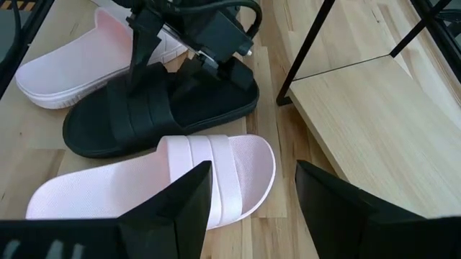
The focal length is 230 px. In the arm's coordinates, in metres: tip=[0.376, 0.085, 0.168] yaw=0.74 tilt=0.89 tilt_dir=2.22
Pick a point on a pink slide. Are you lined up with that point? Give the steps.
Pink slide: pixel (99, 191)
Spot straight below the gripper: (229, 220)
Error right in the image: about -0.133 m
Error up in the image: about 0.025 m
Image right, in the arm's axes = (cos(yaw), sin(yaw)) = (cos(0.74), sin(0.74)) = (0.738, 0.674)
Image up, in the arm's axes = (-sin(yaw), cos(yaw)) = (-0.674, 0.738)
Move = error right * image right + error up * image up = -0.133 * (0.738, 0.674) + 0.025 * (-0.674, 0.738) = (-0.115, -0.071) m
Target = tip + move = (0.376, 0.085) + (-0.115, -0.071) = (0.261, 0.014) m
Distance to move = sqrt((-0.115)^2 + (-0.071)^2) = 0.135 m
Lined up (within 0.02 m)? 0.135 >= 0.02, so no
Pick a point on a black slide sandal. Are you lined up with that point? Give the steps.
Black slide sandal: pixel (117, 122)
Spot straight below the gripper: (229, 220)
Error right in the image: about -0.127 m
Error up in the image: about 0.095 m
Image right, in the arm's axes = (cos(yaw), sin(yaw)) = (cos(0.74), sin(0.74)) = (0.738, 0.674)
Image up, in the arm's axes = (-sin(yaw), cos(yaw)) = (-0.674, 0.738)
Move = error right * image right + error up * image up = -0.127 * (0.738, 0.674) + 0.095 * (-0.674, 0.738) = (-0.158, -0.015) m
Target = tip + move = (0.376, 0.085) + (-0.158, -0.015) = (0.218, 0.070) m
Distance to move = sqrt((-0.158)^2 + (-0.015)^2) = 0.159 m
Lined up (within 0.02 m)? 0.159 >= 0.02, so no
